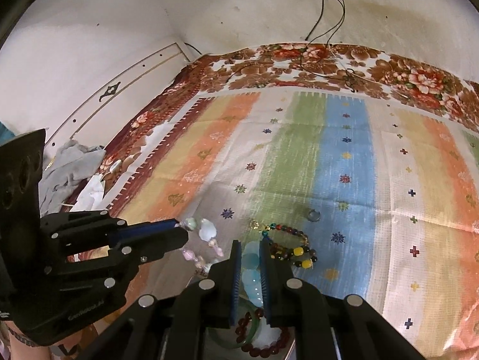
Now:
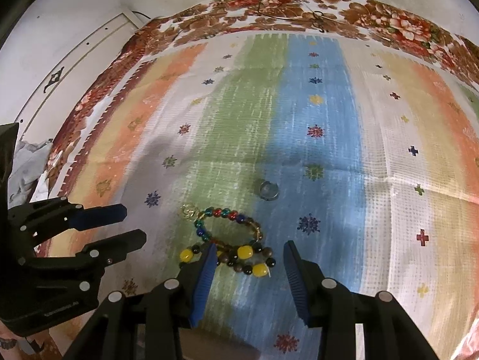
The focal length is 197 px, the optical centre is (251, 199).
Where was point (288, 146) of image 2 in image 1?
[327, 188]
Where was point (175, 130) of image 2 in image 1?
[243, 166]
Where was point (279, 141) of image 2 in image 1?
[321, 183]
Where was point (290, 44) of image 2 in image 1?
[328, 104]
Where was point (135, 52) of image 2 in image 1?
[190, 85]
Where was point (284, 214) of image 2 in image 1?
[323, 231]
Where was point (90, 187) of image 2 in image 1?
[158, 197]
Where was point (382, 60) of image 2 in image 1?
[398, 119]
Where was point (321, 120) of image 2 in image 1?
[349, 170]
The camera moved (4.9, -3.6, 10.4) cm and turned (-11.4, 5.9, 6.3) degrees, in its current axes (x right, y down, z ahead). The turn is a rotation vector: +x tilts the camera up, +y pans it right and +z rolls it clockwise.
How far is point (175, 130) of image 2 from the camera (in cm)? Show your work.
Match in image 1: (243, 166)
Lens distortion: too large to triangulate
Depth: about 27.5 cm
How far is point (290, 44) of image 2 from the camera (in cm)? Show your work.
Match in image 1: (328, 104)
Lens distortion: too large to triangulate
Depth: about 33.6 cm
